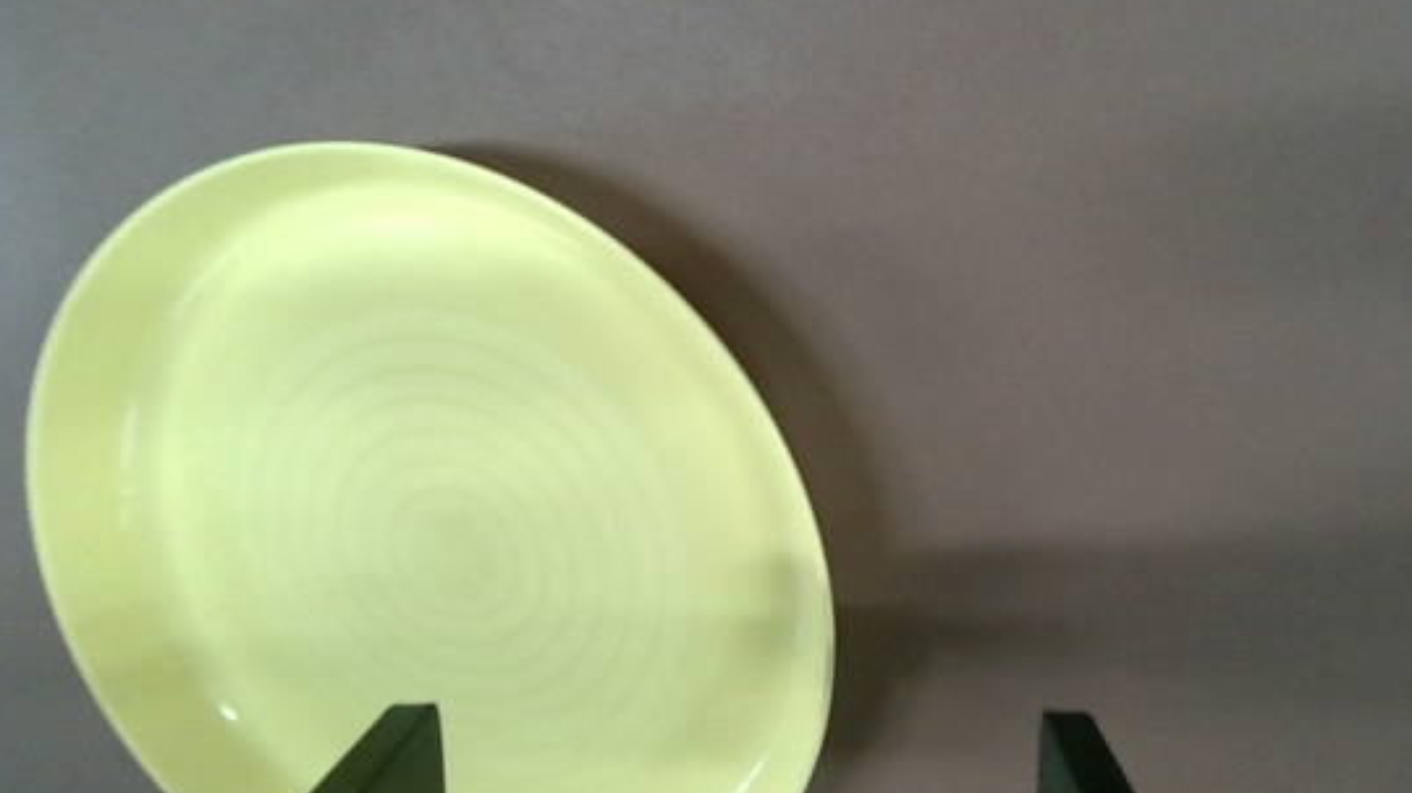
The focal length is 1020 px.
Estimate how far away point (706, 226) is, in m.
0.192
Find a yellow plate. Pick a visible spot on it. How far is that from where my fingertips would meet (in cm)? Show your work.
Where the fingertips would meet: pixel (751, 736), depth ≈ 16.4 cm
Yellow plate: pixel (383, 435), depth ≈ 21.7 cm
Ahead = object depth - fingertip depth = 21.7 - 16.4 = 5.3 cm
Right of the fingertips ≈ -8.2 cm
Down from the fingertips ≈ -4.5 cm
Distance = √(ahead² + right² + down²) = √(5.3² + (-8.2)² + (-4.5)²) = 10.8 cm
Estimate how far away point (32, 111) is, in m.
0.221
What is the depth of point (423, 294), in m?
0.203
